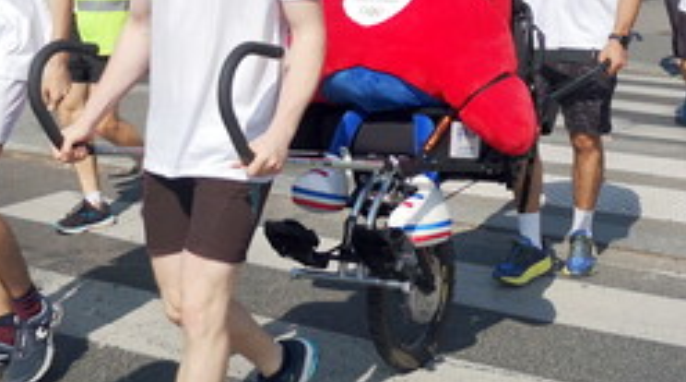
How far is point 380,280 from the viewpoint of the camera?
14.3 feet

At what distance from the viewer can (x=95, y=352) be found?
4.96 m

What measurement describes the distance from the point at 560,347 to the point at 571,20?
4.96 feet

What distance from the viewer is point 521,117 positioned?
4.29 metres

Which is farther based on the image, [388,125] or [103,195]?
[103,195]

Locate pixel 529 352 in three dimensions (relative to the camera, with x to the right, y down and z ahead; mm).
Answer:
(666, 574, 4952)

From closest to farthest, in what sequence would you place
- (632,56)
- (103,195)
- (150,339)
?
(150,339), (103,195), (632,56)

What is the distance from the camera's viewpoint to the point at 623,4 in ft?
18.3

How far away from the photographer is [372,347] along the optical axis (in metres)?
4.99

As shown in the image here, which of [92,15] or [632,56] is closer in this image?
[92,15]

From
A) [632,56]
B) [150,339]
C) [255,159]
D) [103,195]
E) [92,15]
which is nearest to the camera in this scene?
[255,159]

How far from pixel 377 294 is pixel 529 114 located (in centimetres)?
78

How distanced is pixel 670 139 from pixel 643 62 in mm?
5088

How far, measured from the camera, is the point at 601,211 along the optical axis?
7170 millimetres

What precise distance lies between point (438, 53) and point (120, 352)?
1.64 meters

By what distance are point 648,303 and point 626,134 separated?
450 cm

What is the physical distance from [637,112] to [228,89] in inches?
331

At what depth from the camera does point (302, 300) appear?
5.61 meters

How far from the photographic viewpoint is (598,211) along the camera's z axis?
717 centimetres

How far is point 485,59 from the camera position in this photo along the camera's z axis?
13.9 ft

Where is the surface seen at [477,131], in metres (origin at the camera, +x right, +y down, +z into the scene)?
(0.41, -0.18, 4.23)

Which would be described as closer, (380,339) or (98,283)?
(380,339)

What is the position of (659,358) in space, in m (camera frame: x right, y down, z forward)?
(1.12, 0.59, 4.89)
